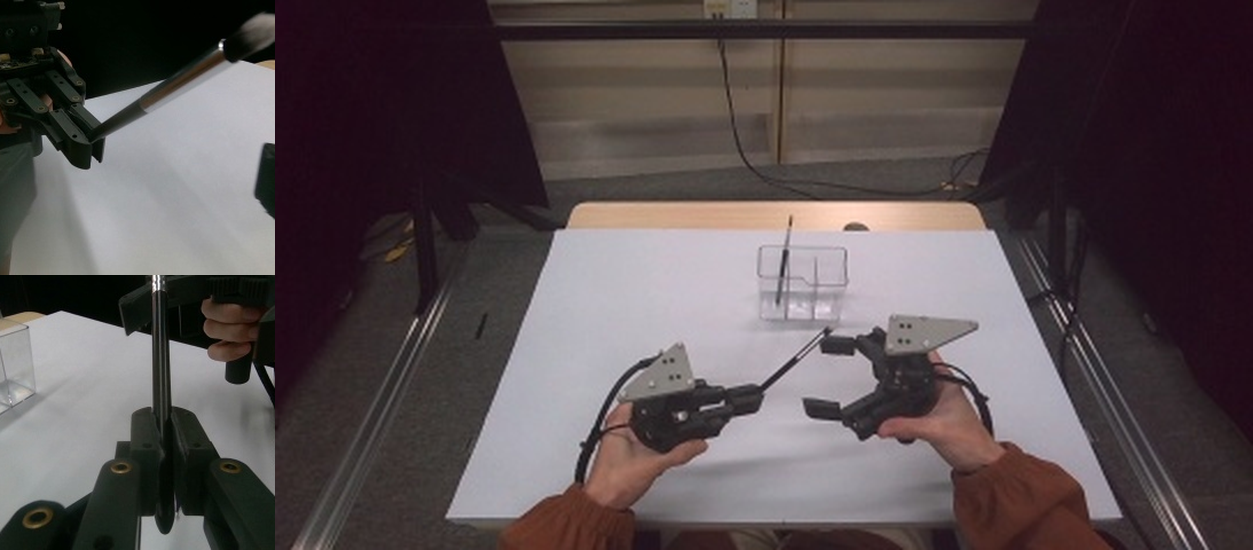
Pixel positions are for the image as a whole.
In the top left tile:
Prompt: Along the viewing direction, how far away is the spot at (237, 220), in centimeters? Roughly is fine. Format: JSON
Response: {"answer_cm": 24}

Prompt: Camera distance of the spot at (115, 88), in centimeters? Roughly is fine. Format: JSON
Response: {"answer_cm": 84}

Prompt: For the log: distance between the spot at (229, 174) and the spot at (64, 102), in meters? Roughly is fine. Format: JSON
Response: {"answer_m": 0.20}

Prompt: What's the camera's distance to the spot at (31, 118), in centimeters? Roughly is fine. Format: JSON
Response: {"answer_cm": 16}

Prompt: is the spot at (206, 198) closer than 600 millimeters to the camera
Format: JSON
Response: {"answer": true}

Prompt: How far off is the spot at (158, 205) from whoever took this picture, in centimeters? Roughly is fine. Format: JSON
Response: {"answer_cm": 26}

